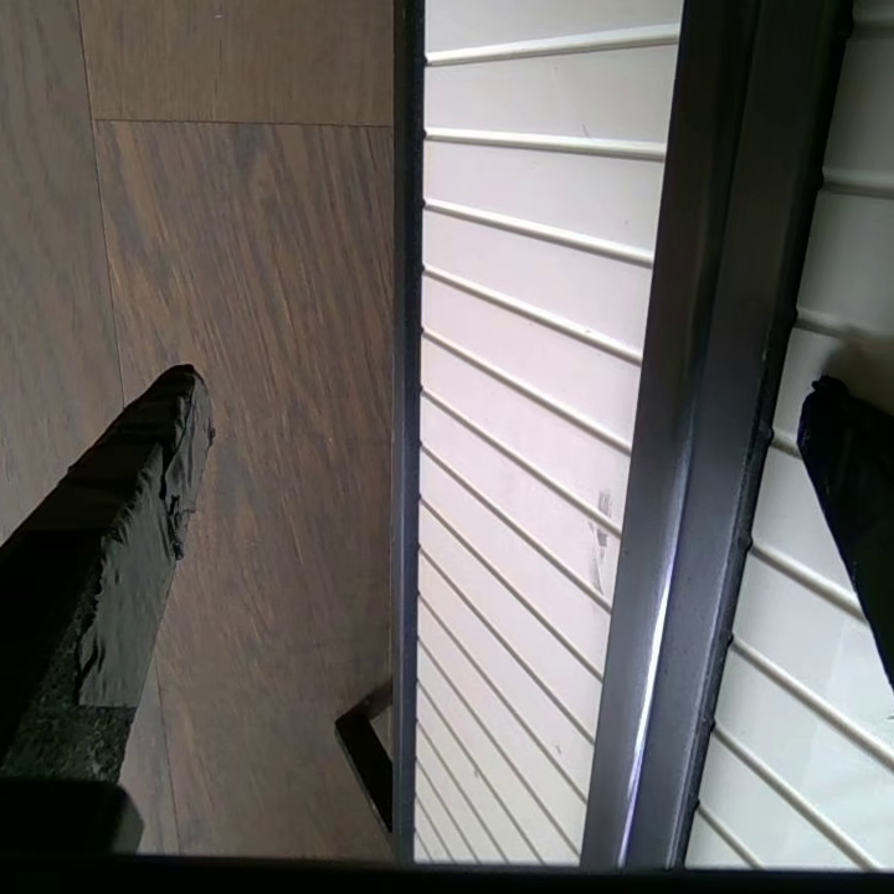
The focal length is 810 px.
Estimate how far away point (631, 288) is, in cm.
16.9
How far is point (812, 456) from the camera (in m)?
0.123
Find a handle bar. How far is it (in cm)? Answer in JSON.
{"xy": [705, 436], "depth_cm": 14.3}
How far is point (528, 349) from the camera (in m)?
0.212
